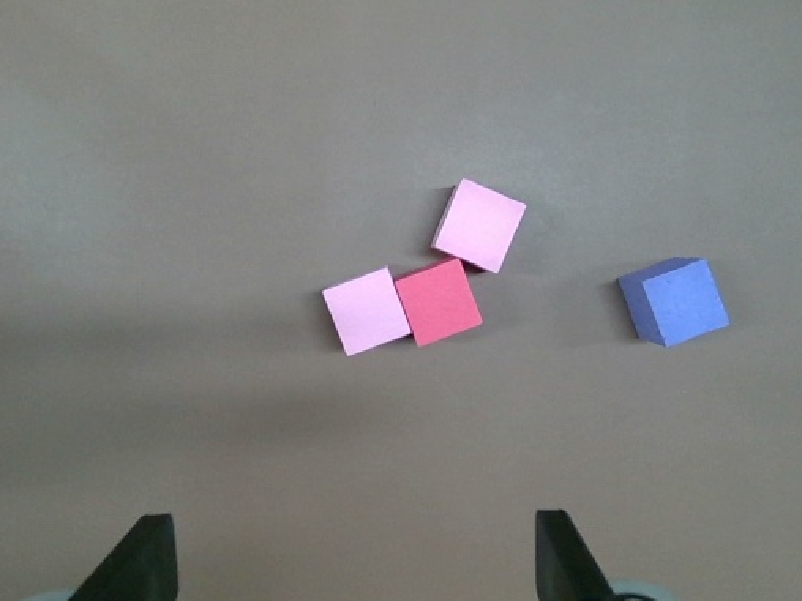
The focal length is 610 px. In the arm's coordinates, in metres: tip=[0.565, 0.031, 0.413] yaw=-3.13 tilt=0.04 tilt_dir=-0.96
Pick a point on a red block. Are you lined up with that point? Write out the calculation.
Red block: at (438, 302)
Going straight down, the gripper lands at: (391, 334)
Error right in the image: about 0.040 m
Error up in the image: about 0.027 m
Image right, in the arm's axes = (cos(yaw), sin(yaw)) = (cos(-3.13), sin(-3.13)) = (-1.000, -0.012)
Image up, in the arm's axes = (-sin(yaw), cos(yaw)) = (0.012, -1.000)
Move = error right * image right + error up * image up = 0.040 * (-1.000, -0.012) + 0.027 * (0.012, -1.000) = (-0.040, -0.027) m
New position = tip + move = (0.565, 0.031) + (-0.040, -0.027) = (0.525, 0.004) m
Length of the move = sqrt((-0.040)^2 + (-0.027)^2) = 0.048 m
Lined up (within 0.02 m)? 0.048 >= 0.02, so no
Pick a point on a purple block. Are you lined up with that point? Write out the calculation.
Purple block: at (674, 302)
Going straight down, the gripper lands at: (391, 334)
Error right in the image: about 0.241 m
Error up in the image: about 0.025 m
Image right, in the arm's axes = (cos(yaw), sin(yaw)) = (cos(-3.13), sin(-3.13)) = (-1.000, -0.012)
Image up, in the arm's axes = (-sin(yaw), cos(yaw)) = (0.012, -1.000)
Move = error right * image right + error up * image up = 0.241 * (-1.000, -0.012) + 0.025 * (0.012, -1.000) = (-0.241, -0.028) m
New position = tip + move = (0.565, 0.031) + (-0.241, -0.028) = (0.324, 0.003) m
Length of the move = sqrt((-0.241)^2 + (-0.028)^2) = 0.243 m
Lined up (within 0.02 m)? 0.243 >= 0.02, so no
